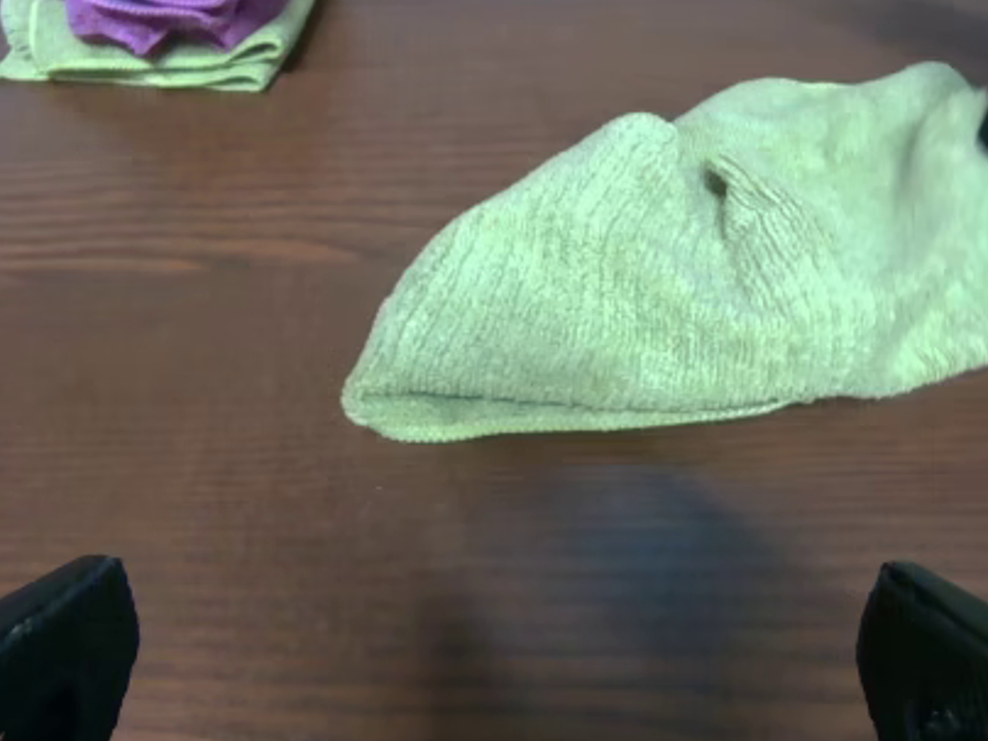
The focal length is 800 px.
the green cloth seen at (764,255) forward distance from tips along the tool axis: 6.8 inches
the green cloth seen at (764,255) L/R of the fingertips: Right
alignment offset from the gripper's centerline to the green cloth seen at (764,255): 3.6 inches to the right, 0.9 inches down
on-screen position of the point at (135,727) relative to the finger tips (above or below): Below
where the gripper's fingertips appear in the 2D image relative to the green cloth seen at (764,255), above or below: Below
